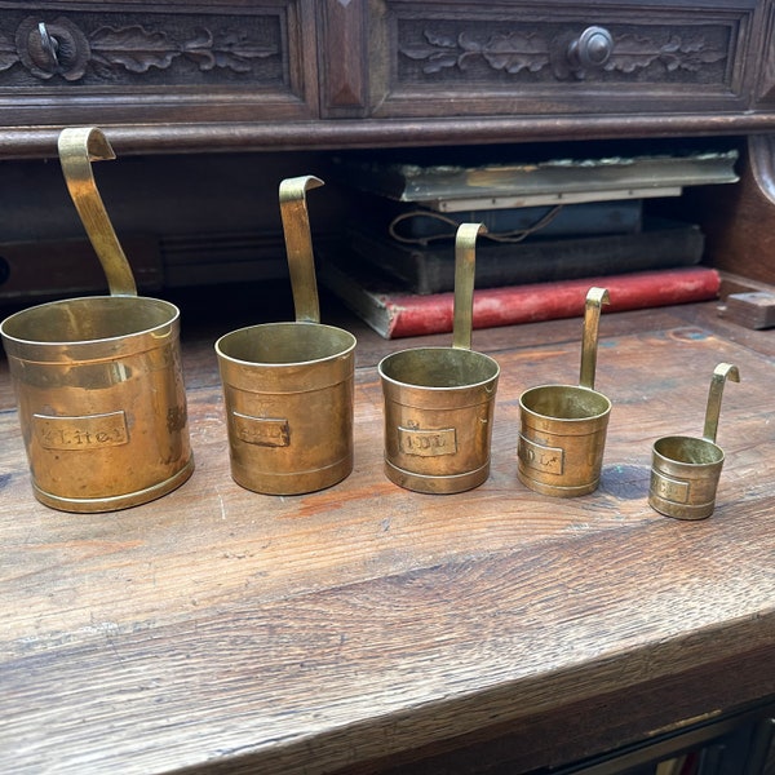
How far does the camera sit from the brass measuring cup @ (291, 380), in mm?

571 mm

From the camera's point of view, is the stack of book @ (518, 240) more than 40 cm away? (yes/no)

yes

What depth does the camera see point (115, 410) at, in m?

0.567 m

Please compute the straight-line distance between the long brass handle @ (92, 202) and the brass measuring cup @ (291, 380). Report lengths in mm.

139 mm

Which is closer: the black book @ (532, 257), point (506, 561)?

point (506, 561)

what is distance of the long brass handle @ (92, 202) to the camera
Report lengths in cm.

58.2 cm

